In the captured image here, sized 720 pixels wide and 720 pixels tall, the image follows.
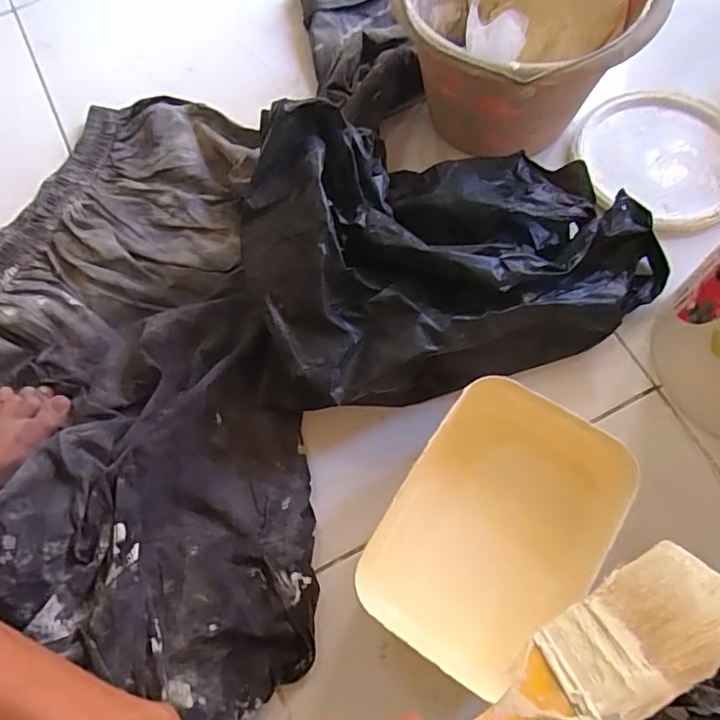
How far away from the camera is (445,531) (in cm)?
43.6

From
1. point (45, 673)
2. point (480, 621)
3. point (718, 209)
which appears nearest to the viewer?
point (45, 673)

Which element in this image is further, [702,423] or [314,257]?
[702,423]

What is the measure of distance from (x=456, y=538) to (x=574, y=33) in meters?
0.48

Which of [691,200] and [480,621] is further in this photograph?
[691,200]

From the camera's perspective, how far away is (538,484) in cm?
42.7

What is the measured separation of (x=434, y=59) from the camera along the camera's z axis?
0.47m

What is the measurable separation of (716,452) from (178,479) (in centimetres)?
45.7

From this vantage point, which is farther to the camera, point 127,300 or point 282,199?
point 127,300

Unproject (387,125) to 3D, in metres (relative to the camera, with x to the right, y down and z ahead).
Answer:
(0.030, -0.263, 0.619)

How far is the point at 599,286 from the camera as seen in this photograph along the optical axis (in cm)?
50.7

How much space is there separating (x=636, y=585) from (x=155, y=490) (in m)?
0.37

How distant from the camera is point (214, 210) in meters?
0.59

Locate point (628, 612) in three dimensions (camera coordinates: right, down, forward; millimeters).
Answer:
(117, 110, 240)

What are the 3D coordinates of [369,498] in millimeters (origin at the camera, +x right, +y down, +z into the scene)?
(9, 121, 480)

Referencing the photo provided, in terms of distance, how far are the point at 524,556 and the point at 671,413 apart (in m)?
0.19

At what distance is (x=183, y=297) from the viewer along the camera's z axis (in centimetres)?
54.7

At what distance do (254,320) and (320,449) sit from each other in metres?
0.13

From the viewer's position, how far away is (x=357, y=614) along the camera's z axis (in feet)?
1.47

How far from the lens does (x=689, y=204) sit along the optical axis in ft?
1.84

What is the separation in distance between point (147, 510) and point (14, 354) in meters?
0.22

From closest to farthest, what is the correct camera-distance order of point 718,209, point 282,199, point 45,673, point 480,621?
point 45,673, point 480,621, point 282,199, point 718,209

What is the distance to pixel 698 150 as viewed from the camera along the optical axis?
1.893ft
